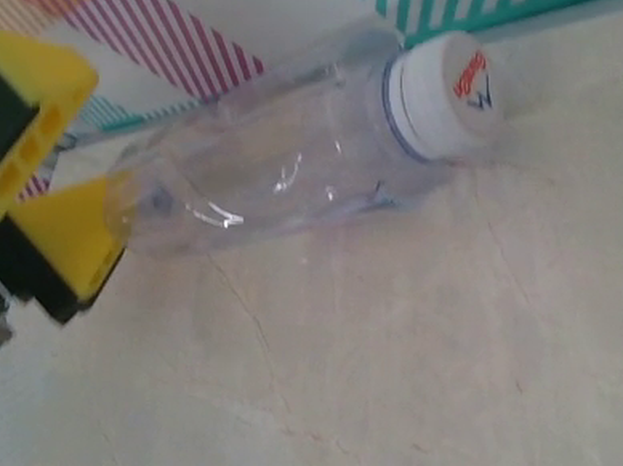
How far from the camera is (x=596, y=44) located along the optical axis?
0.594ft

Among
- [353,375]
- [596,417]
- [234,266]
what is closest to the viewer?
[596,417]

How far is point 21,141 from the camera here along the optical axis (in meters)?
0.19

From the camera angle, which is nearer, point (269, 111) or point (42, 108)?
point (42, 108)

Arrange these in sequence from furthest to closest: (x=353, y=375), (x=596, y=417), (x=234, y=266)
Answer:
(x=234, y=266), (x=353, y=375), (x=596, y=417)

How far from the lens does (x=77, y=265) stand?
0.977 feet

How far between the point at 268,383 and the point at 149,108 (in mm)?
261

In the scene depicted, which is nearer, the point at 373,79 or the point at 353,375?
the point at 373,79

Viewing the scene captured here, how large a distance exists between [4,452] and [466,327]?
37.7 centimetres

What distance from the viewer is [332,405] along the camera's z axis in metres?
0.21

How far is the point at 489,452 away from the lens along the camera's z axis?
163mm

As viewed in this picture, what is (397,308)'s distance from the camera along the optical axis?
0.671 feet

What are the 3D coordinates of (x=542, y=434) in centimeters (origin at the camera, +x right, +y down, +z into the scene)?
(5.9, 5.1, 15.4)

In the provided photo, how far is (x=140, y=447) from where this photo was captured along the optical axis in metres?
0.30

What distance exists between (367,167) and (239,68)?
0.16m

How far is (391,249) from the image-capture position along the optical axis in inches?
8.48

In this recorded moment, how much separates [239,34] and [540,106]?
164 mm

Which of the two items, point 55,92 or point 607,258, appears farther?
point 55,92

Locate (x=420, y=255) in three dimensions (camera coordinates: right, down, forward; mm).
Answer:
(36, 7, 205)

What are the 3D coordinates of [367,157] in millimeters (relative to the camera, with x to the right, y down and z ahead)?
(17, -23, 194)

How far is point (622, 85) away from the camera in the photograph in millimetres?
170

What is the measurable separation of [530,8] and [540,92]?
0.05 m

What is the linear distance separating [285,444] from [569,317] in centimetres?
11.4
